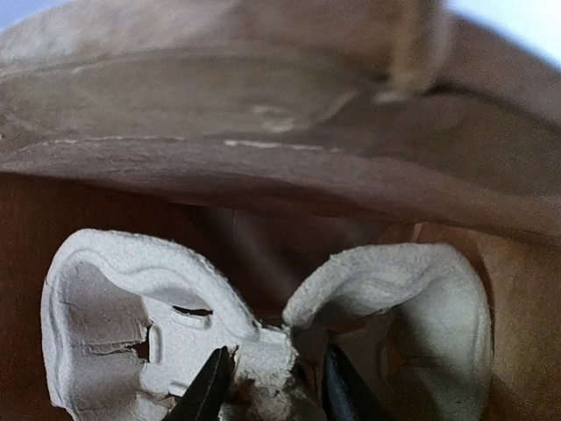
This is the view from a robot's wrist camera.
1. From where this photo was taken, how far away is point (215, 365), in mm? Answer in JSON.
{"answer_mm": 79}
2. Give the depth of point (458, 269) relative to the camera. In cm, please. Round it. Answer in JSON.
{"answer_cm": 9}
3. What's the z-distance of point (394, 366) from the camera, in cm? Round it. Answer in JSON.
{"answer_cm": 12}
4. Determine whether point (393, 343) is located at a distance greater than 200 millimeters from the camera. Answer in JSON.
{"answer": false}
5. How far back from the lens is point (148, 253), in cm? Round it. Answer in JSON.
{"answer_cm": 9}
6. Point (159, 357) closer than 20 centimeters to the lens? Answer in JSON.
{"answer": true}
